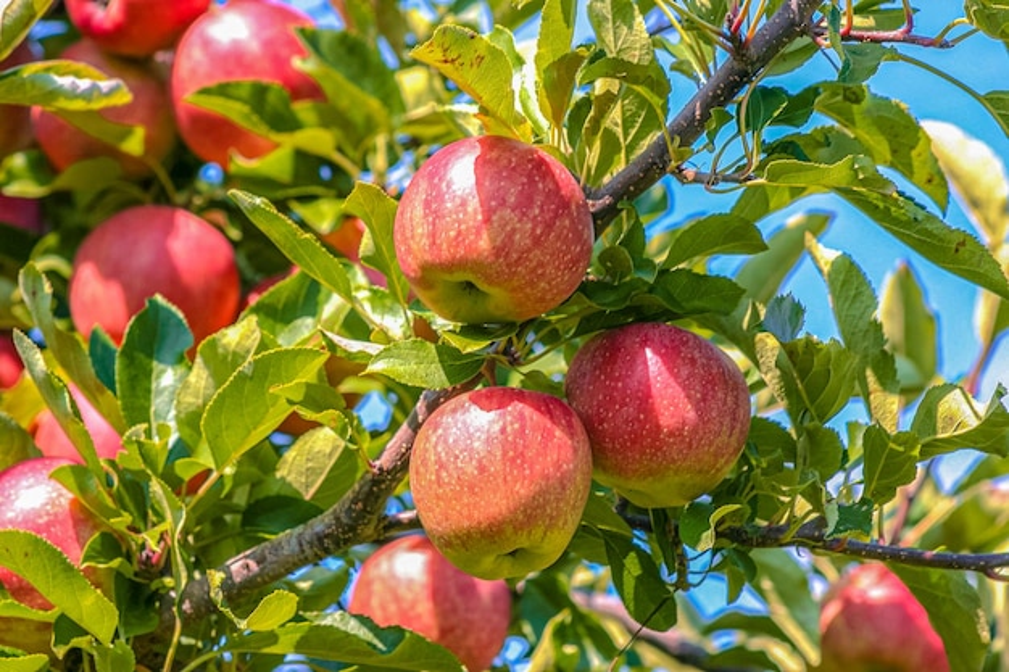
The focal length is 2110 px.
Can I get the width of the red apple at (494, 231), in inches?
3
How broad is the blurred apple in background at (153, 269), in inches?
3
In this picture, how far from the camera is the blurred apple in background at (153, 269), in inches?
42
